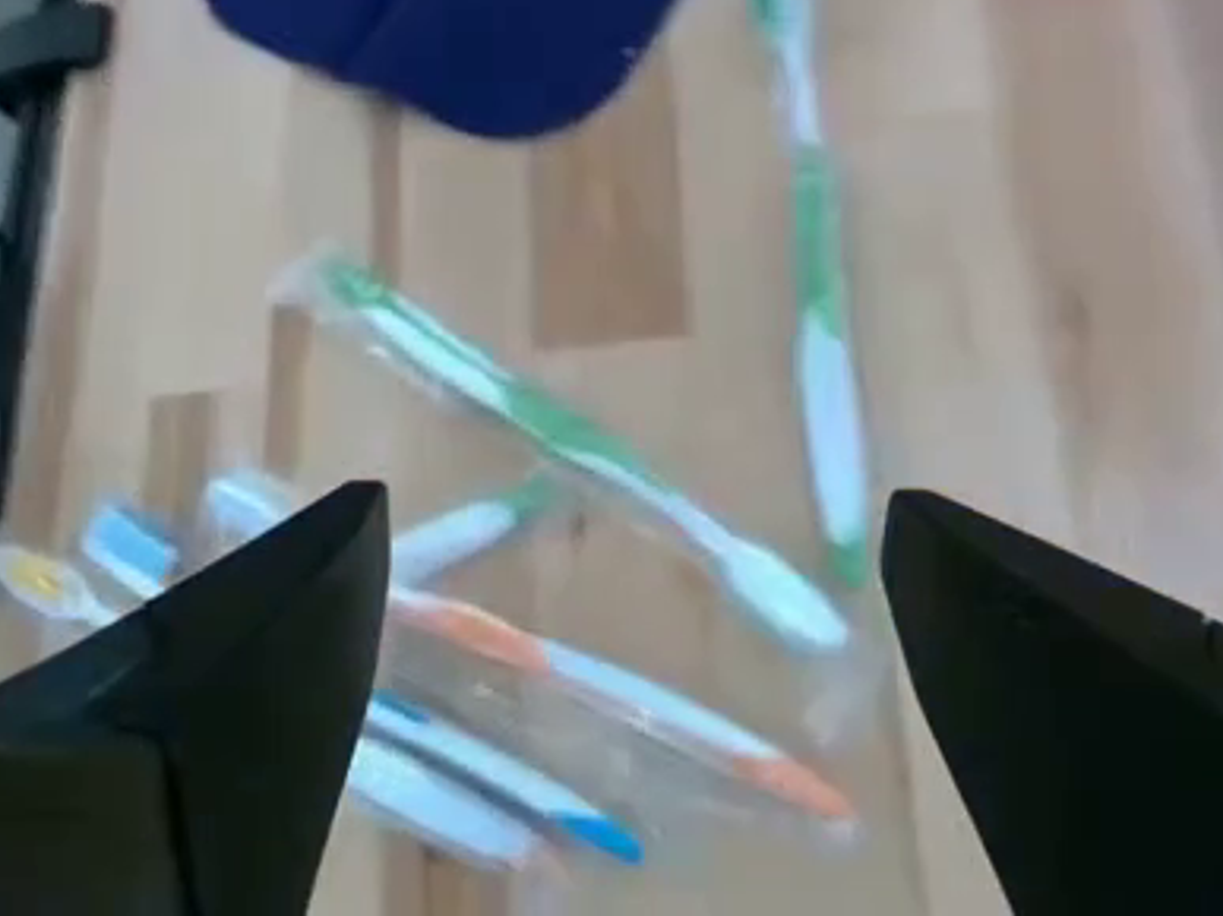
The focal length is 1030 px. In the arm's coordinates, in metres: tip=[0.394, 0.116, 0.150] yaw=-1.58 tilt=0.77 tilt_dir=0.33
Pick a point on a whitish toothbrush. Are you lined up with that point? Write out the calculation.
Whitish toothbrush: pixel (772, 589)
Where the gripper would land if lowered straight down: (782, 643)
Offset right in the image ≈ -0.001 m
Offset up in the image ≈ 0.012 m
Image right, in the arm's axes = (cos(yaw), sin(yaw)) = (cos(-1.58), sin(-1.58)) = (-0.009, -1.000)
Image up, in the arm's axes = (-sin(yaw), cos(yaw)) = (1.000, -0.009)
Move = offset right × image right + offset up × image up = -0.001 × (-0.009, -1.000) + 0.012 × (1.000, -0.009) = (0.012, 0.001) m
Target = tip + move = (0.394, 0.116) + (0.012, 0.001) = (0.406, 0.117) m
Length of the move = √(0.012² + 0.001²) = 0.012 m
Lined up (within 0.02 m)? 0.012 < 0.02, so yes
